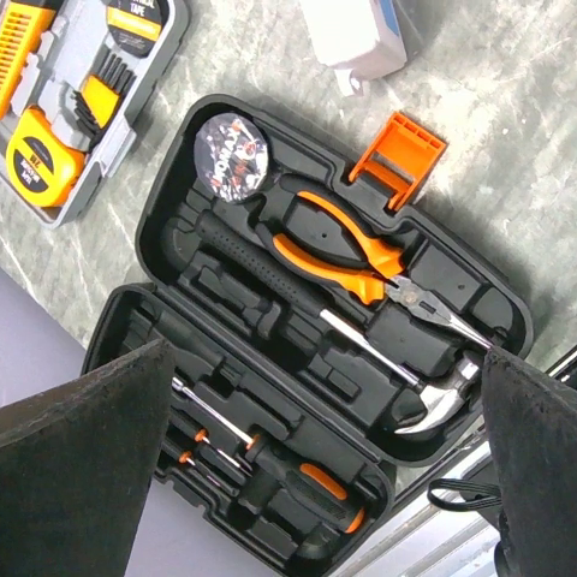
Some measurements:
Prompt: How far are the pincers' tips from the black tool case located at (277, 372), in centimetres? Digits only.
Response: 21

